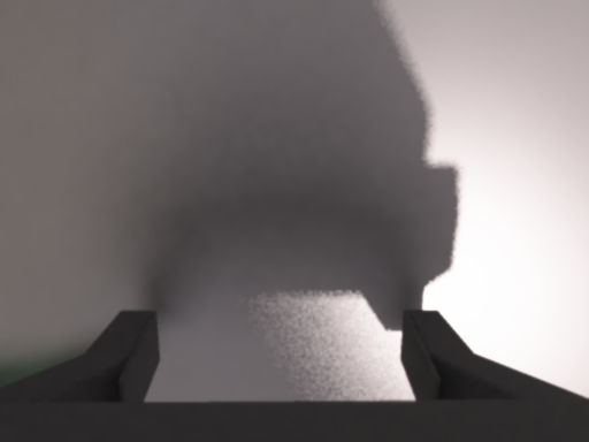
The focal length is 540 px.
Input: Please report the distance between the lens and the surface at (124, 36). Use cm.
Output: 10 cm
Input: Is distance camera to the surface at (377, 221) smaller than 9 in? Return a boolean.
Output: true
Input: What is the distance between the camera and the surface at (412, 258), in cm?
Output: 11 cm
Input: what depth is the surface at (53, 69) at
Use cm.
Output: 10 cm
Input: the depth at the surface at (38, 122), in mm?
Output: 105 mm
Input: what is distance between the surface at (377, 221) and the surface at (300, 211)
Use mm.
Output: 16 mm
